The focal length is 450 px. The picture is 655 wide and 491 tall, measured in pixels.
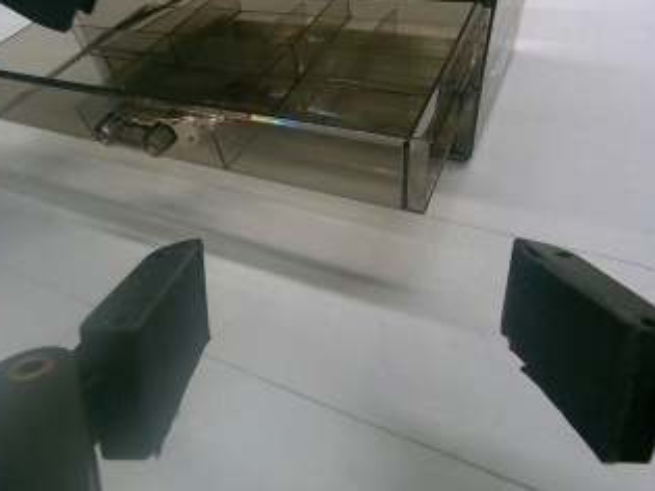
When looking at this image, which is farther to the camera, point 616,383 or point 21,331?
point 21,331

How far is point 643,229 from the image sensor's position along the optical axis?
0.181m

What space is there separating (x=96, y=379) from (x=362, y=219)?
14.5 cm

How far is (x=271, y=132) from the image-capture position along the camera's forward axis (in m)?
0.154

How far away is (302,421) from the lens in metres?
0.138

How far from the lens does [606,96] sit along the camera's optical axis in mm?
248

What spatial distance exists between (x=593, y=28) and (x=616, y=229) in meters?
0.196

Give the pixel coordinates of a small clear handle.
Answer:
[152, 136]

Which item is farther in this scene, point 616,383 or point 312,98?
point 312,98

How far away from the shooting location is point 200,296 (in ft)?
0.301

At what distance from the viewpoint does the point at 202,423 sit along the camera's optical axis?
0.139 m

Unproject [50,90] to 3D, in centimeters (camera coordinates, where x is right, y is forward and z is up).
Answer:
(-11.7, 18.6, 6.5)

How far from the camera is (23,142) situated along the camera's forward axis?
268 mm

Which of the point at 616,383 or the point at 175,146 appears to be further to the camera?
the point at 175,146

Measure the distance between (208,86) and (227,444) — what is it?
0.195 m

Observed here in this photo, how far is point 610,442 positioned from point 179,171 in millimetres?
214

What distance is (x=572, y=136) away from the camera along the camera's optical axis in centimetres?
22.5

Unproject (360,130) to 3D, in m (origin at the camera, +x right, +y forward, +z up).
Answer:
(0.010, 0.139, 0.036)
